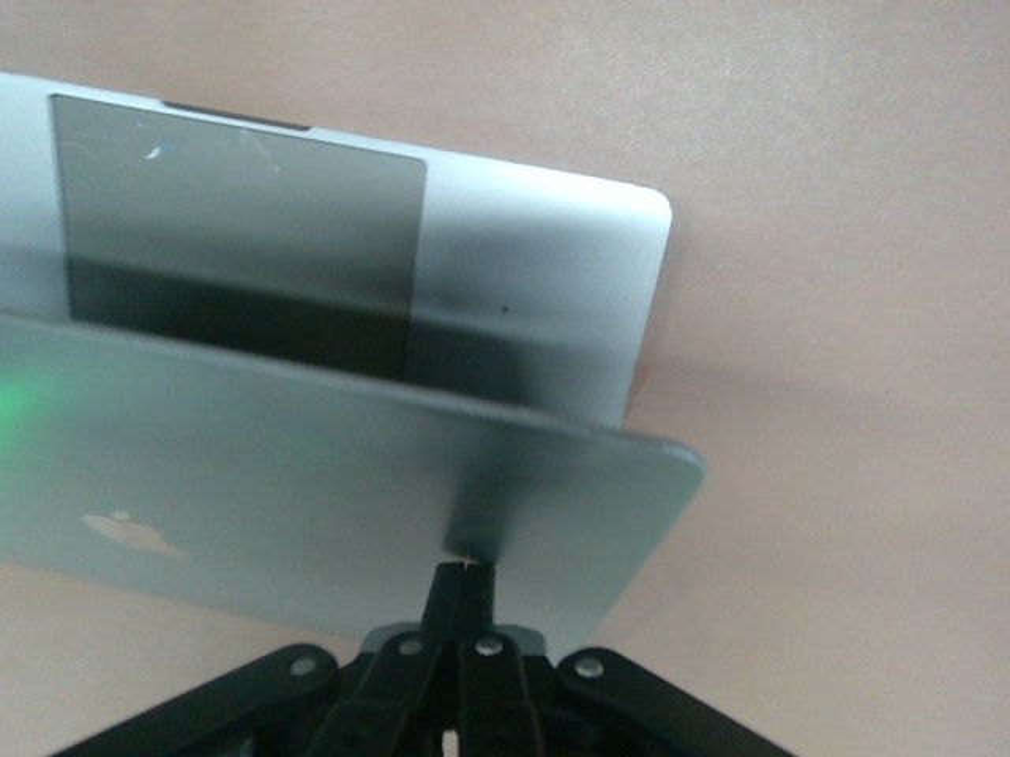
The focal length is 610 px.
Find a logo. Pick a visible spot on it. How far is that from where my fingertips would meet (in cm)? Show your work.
Where the fingertips would meet: at (468, 603), depth ≈ 16.4 cm
Logo: at (142, 536), depth ≈ 18.2 cm
Forward = object depth − fingertip depth = 18.2 − 16.4 = 1.8 cm
Right of the fingertips ≈ -9.9 cm
Down from the fingertips ≈ -1.3 cm
Straight-line distance = √(forward² + right² + down²) = √(1.8² + (-9.9)² + (-1.3)²) = 10.1 cm
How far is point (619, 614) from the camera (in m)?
0.266
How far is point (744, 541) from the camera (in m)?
0.248
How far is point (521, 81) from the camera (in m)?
0.201
